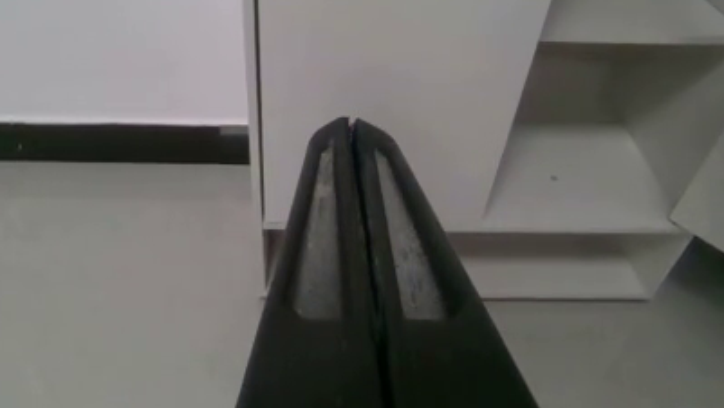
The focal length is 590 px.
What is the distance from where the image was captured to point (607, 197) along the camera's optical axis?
2.678ft

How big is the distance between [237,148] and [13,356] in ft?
1.458

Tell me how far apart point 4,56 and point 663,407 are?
1039 mm

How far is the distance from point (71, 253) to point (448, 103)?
588 millimetres

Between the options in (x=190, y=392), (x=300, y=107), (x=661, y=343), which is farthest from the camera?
(x=661, y=343)

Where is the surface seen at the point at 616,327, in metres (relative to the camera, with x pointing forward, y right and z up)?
(0.864, 0.353, -0.171)

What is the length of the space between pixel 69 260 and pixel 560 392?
0.695 meters

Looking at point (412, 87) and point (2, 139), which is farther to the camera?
point (2, 139)

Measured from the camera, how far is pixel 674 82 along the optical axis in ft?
2.601

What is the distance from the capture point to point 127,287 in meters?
0.804

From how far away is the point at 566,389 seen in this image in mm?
786

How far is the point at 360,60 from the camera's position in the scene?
56.5 centimetres

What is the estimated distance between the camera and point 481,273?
0.870 metres

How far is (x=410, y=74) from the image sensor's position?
22.97 inches

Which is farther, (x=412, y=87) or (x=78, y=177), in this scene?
(x=78, y=177)

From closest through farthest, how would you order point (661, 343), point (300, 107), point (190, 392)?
point (300, 107) → point (190, 392) → point (661, 343)

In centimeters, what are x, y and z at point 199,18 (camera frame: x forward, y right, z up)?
(82.1, -23.9, 27.1)

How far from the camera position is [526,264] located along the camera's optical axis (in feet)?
2.918

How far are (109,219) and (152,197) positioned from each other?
76 millimetres

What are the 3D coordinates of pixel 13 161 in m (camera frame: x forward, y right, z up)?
(0.929, -0.592, 0.071)

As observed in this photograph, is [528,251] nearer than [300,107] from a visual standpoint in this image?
No

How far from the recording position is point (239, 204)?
0.921 meters

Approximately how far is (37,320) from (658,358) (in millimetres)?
838
